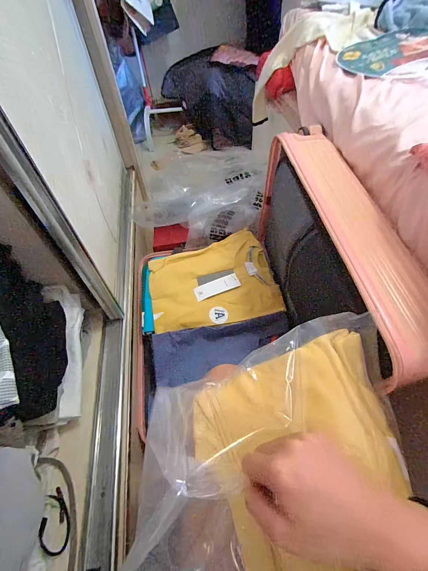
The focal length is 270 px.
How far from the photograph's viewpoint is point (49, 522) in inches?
17.48

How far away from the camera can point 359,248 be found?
421mm

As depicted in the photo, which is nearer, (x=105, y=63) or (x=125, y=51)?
(x=105, y=63)

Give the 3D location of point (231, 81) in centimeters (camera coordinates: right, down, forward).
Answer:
(9.9, -116.4, 154.2)

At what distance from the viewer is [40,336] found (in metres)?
0.491

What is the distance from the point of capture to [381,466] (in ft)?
0.972

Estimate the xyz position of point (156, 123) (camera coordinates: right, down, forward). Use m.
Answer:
(-0.396, -1.122, 1.878)

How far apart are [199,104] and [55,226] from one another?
150.8 centimetres

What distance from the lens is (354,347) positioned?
36.0 centimetres

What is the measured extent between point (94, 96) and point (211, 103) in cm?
95.9

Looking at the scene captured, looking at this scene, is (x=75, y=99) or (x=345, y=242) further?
(x=75, y=99)

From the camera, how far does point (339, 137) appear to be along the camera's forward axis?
1.902ft

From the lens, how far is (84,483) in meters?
0.490

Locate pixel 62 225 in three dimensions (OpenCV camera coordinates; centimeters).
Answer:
(-25.0, -9.9, 44.8)

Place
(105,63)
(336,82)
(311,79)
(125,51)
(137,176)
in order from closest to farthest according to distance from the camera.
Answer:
(336,82), (311,79), (105,63), (137,176), (125,51)

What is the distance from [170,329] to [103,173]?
48.3cm

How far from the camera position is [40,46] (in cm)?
50.6

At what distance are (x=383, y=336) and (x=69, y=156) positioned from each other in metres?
0.637

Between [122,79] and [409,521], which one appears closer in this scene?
[409,521]

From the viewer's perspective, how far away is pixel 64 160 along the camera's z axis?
0.519m

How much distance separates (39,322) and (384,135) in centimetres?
70.3

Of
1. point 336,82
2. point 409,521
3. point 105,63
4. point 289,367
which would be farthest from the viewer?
point 105,63

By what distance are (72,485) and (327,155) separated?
2.608ft
